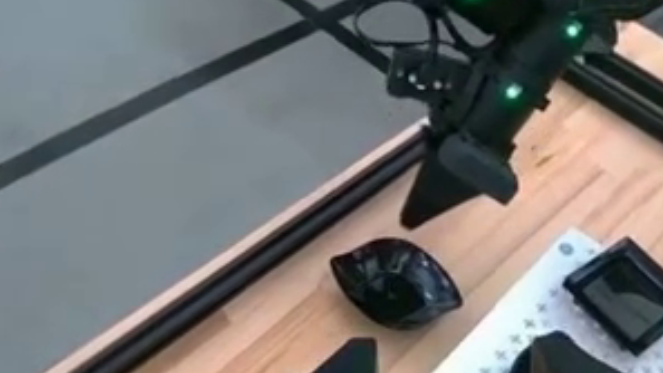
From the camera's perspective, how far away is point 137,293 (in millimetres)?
1572

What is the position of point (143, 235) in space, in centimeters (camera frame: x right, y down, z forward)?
(-42.2, 11.5, 168.2)

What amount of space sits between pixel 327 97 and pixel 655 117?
1.364 m

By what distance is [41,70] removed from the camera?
202.8 cm

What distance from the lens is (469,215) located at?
0.671 m

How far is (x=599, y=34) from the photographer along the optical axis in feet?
1.662

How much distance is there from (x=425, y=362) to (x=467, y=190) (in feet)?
0.457

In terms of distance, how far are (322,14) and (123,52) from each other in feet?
2.049

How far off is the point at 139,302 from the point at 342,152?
673mm

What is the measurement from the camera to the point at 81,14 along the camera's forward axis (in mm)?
2215

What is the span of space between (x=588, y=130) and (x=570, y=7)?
32.8 cm

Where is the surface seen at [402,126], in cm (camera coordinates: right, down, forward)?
(20.3, -16.6, 203.5)

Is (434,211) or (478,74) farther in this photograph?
(434,211)

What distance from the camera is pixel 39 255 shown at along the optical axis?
5.295ft

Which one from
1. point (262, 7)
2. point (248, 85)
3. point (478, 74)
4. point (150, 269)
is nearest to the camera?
point (478, 74)

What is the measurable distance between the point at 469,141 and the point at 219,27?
1.848 m

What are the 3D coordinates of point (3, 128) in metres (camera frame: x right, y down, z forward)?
(-0.803, -0.138, 1.869)

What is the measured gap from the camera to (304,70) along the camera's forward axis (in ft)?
7.084

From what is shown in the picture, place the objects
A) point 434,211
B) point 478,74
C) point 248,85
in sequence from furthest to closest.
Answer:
point 248,85 > point 434,211 > point 478,74

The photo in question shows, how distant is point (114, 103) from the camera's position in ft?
6.464

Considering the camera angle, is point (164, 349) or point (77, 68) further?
point (77, 68)

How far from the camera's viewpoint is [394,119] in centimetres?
205.5

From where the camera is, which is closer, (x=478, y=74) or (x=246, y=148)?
(x=478, y=74)
